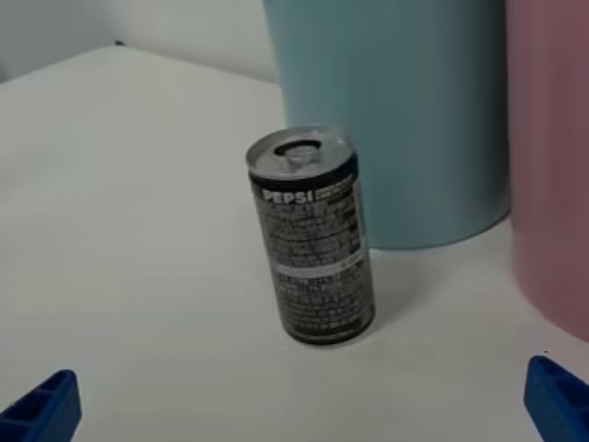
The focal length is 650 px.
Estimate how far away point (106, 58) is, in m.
0.877
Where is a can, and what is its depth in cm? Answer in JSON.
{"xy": [306, 199], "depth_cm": 29.0}
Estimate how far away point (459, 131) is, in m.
0.361
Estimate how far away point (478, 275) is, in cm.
36.7
